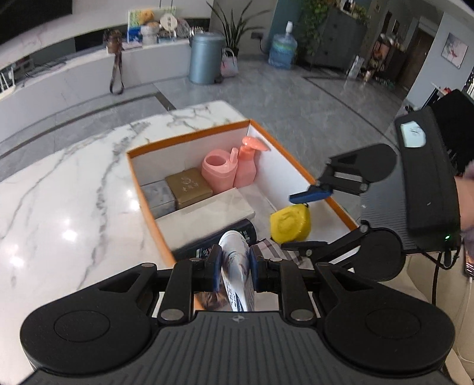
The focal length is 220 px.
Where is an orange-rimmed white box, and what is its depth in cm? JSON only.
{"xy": [189, 136], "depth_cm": 29.9}
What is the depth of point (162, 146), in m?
0.28
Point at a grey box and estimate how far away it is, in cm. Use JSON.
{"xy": [158, 198], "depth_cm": 30.3}
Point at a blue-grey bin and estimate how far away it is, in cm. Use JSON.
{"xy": [205, 58], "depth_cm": 130.9}
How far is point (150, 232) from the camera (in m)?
0.31
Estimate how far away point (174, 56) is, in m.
1.34
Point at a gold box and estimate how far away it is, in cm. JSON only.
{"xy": [187, 186], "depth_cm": 32.2}
